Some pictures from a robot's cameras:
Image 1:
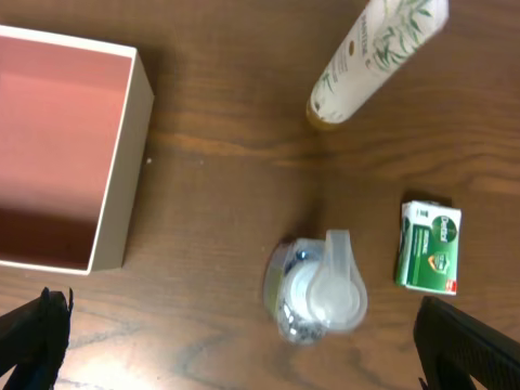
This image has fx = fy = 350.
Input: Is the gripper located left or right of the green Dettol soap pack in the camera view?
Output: Left
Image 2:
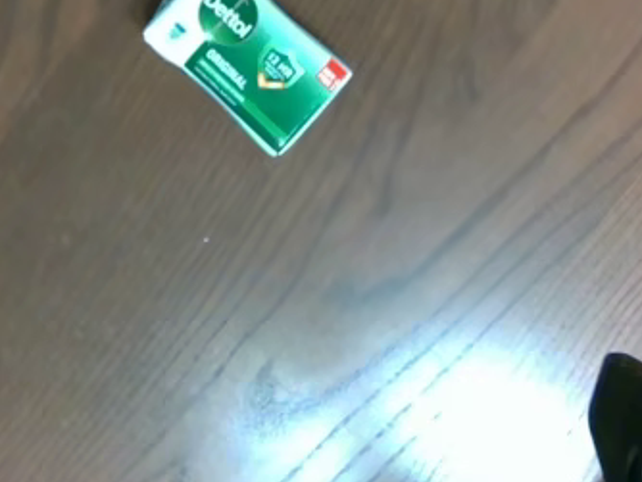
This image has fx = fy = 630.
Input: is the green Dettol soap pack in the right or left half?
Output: Left
